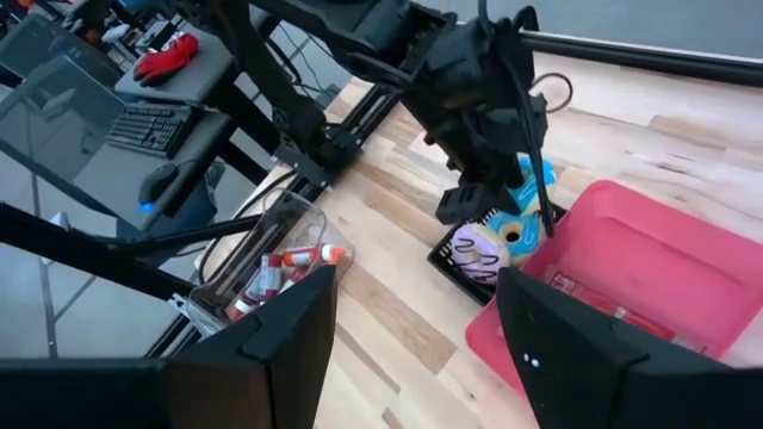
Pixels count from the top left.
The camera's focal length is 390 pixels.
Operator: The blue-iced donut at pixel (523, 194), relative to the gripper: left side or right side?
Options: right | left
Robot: right
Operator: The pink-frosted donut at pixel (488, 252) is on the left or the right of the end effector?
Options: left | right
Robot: right
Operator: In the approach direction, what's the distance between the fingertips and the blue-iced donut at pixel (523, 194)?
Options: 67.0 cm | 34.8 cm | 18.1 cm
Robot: 34.8 cm
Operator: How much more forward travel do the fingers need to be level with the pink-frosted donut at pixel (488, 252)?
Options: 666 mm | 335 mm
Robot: 335 mm
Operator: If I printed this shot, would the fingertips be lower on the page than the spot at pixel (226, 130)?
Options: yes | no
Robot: yes
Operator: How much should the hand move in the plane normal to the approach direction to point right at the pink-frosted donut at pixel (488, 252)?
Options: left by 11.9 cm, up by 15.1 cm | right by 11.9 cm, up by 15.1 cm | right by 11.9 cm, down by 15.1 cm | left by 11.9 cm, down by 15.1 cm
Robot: right by 11.9 cm, down by 15.1 cm
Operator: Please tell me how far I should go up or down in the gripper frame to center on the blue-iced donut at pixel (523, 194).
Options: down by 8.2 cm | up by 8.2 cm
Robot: down by 8.2 cm
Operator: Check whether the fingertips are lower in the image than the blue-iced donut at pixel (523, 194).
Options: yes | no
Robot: yes
